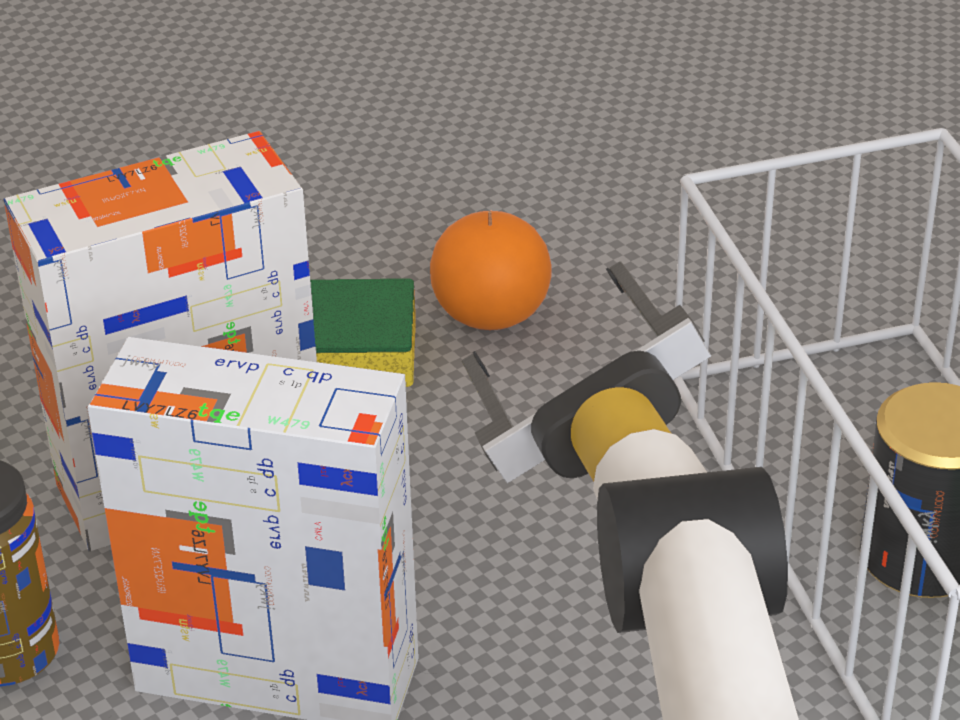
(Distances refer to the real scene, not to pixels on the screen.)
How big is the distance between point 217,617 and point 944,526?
41.4cm

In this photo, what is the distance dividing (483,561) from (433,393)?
0.530 ft

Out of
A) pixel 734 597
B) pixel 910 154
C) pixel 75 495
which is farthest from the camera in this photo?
pixel 910 154

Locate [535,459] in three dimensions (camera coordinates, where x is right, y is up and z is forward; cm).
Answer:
(2.8, -5.1, 112.1)

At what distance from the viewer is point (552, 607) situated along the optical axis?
4.215 ft

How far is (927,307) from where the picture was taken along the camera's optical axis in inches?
59.15

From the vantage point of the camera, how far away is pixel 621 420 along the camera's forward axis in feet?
3.44

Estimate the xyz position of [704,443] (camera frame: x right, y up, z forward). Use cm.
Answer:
(14.3, -5.3, 139.6)

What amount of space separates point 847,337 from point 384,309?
0.31m

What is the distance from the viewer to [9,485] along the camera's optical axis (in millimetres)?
1183

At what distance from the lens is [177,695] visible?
1.23 m

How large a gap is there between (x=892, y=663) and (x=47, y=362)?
505mm

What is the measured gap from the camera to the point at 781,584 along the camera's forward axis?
3.131 feet

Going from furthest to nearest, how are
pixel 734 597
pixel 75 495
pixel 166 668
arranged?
pixel 75 495
pixel 166 668
pixel 734 597

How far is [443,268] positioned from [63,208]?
31.0 cm

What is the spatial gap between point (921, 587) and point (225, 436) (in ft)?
1.43

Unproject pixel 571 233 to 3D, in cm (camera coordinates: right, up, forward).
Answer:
(6.6, 9.1, 157.6)

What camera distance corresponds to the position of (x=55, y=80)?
1.75m

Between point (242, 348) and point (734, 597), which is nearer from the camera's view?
point (734, 597)

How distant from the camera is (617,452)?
102.3 centimetres

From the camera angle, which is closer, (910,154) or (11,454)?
(11,454)

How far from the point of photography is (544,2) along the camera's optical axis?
1.83 m
